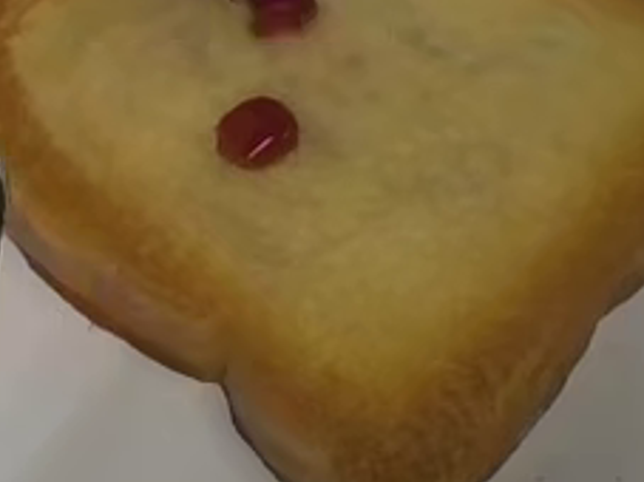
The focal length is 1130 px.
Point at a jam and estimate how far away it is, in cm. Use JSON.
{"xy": [259, 131], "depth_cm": 18.5}
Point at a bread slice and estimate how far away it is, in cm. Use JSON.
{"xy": [523, 117], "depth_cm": 18.7}
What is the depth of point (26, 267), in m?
0.201
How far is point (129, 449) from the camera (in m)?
0.177
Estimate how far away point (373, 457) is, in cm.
15.1
